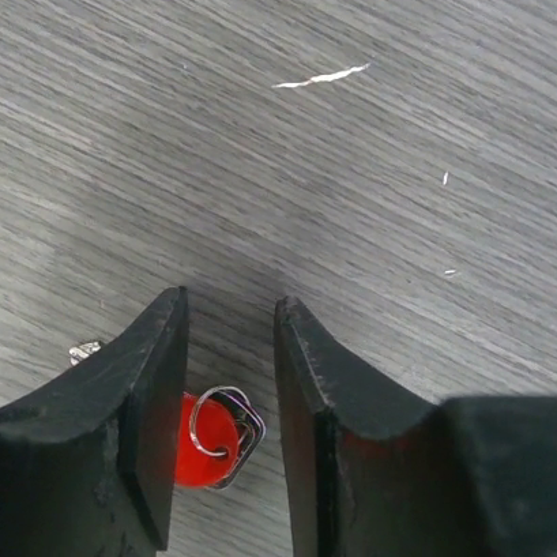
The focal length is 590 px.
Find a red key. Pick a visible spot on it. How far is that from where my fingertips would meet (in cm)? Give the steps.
Where the fingertips would meet: pixel (228, 309), depth ~ 14.9 cm
Red key: pixel (204, 439), depth ~ 14.0 cm
Forward = object depth - fingertip depth = 14.0 - 14.9 = -0.9 cm
Right of the fingertips ~ -0.5 cm
Down from the fingertips ~ 3.0 cm
Distance = sqrt(forward**2 + right**2 + down**2) = sqrt((-0.9)**2 + (-0.5)**2 + 3.0**2) = 3.2 cm
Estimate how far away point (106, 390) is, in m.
0.085
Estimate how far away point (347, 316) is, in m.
0.155
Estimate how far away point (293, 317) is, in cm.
12.2
